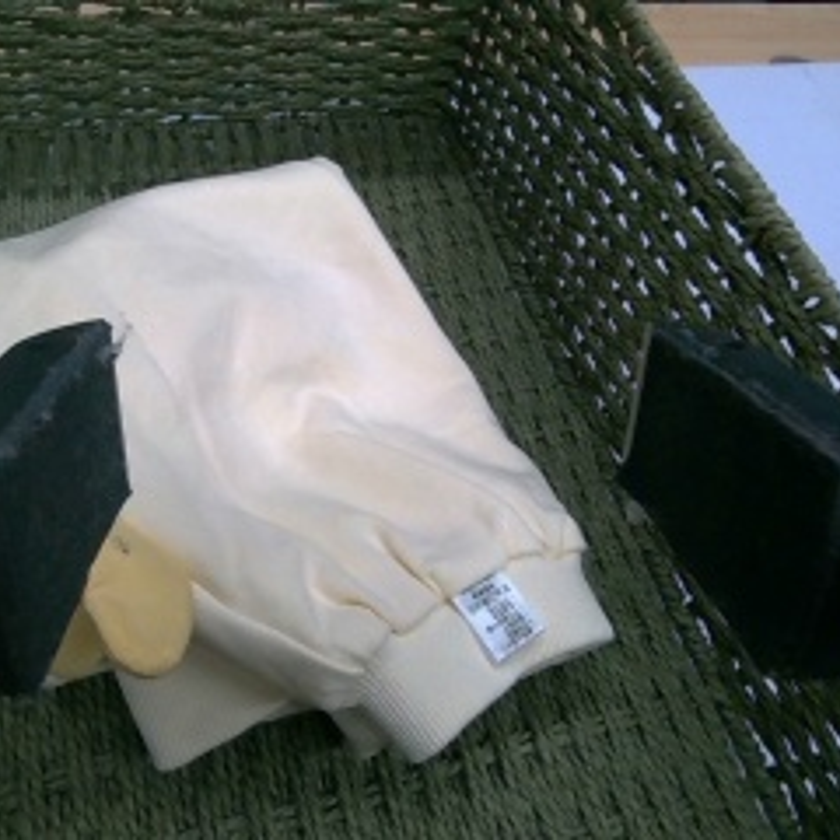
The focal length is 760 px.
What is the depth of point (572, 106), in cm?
27.8
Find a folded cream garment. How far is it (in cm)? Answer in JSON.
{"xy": [299, 435], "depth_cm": 22.8}
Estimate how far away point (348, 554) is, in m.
0.197
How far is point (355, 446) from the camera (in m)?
0.229
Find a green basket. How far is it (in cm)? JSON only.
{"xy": [719, 246], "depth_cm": 22.2}
